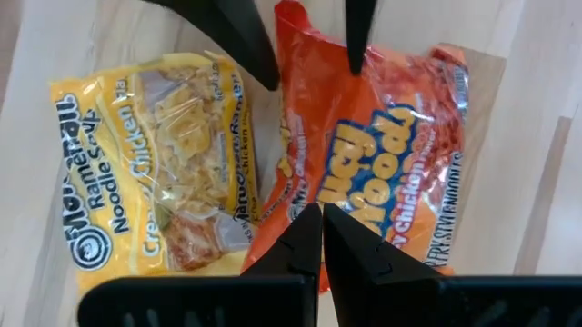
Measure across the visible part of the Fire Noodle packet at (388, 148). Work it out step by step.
Physical span: about 9.3 cm
Endpoints: (282, 135), (461, 157)
Span in the image = sqrt((461 - 282)^2 + (157 - 135)^2) = 180 px
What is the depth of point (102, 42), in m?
0.187
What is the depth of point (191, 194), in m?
0.153
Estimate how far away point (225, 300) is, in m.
0.035
